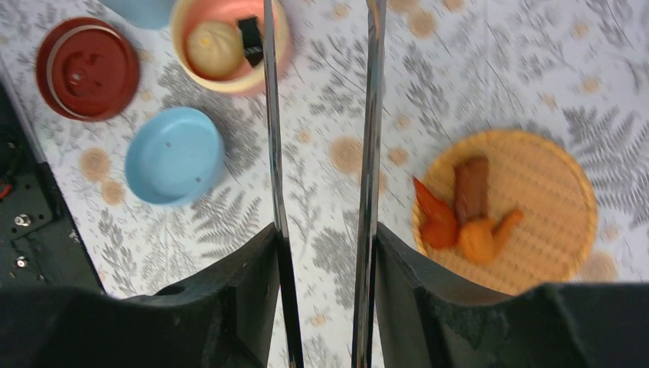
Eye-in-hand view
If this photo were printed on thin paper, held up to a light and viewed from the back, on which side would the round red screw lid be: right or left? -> Right.
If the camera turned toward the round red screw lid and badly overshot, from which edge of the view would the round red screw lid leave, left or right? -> Right.
